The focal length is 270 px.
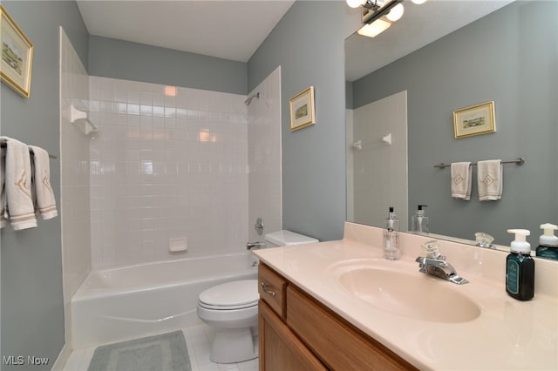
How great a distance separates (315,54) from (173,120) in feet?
5.39

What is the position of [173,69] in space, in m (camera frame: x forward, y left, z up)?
(2.72, 1.08, 1.18)

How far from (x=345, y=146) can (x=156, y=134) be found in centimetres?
198

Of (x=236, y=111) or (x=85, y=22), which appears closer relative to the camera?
(x=85, y=22)

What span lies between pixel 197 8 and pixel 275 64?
716 mm

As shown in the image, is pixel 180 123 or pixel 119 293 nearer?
pixel 119 293

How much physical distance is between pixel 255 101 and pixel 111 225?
1844mm

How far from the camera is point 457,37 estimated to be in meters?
1.00

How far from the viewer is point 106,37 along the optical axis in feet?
8.07

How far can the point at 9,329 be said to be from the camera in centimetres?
103

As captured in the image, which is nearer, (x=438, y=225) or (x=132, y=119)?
(x=438, y=225)

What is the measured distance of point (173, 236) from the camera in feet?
8.93

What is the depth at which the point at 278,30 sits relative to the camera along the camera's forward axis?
224 cm

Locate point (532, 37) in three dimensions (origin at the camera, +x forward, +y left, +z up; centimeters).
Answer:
(81, -76, 45)

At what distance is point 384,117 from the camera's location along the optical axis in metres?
1.35

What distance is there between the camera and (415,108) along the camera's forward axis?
3.90 feet

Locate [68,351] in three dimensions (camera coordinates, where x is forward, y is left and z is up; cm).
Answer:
(174, 137, -108)

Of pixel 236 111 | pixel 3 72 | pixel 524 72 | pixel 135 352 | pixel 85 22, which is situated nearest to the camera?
pixel 524 72

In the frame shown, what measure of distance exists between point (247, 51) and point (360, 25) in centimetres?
164

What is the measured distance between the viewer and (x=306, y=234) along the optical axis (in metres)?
1.89

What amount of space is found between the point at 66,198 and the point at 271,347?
5.35ft

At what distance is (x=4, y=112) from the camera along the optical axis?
1.03 m

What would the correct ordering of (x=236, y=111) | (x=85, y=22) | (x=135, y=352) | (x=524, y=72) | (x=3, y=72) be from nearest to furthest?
(x=524, y=72) → (x=3, y=72) → (x=135, y=352) → (x=85, y=22) → (x=236, y=111)
